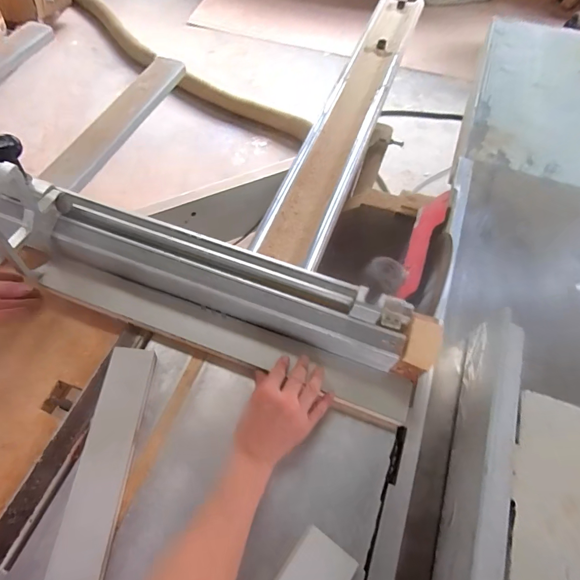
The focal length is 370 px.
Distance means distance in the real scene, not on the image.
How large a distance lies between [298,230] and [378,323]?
39.6cm

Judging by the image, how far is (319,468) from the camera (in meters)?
0.464

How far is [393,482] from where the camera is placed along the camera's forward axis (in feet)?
1.567

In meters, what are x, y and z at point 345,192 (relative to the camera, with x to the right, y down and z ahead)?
(0.130, -0.234, 1.003)

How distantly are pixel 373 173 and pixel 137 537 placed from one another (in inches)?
49.65

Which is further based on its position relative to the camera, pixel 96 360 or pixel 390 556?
pixel 96 360

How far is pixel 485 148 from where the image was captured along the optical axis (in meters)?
0.959

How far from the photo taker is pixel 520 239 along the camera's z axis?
2.616 ft

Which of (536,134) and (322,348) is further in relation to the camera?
(536,134)

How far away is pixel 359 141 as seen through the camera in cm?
107.2

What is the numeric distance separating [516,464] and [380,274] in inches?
11.07

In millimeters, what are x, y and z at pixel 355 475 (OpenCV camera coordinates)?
(85, 243, 469)

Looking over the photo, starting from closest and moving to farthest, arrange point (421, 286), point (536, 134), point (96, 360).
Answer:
point (96, 360) < point (421, 286) < point (536, 134)

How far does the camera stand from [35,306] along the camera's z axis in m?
0.560

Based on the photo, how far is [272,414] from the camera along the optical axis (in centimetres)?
43.8

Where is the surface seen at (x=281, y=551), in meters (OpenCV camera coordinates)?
(-0.009, 0.310, 0.401)

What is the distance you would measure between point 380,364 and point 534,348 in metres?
0.284

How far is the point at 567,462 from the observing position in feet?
1.523

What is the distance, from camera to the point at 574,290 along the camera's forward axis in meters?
0.753

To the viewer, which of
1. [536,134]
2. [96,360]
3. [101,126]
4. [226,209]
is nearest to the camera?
[96,360]

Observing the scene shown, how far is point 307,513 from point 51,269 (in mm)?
537

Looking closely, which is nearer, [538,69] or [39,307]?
[39,307]

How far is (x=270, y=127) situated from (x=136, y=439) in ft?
7.894
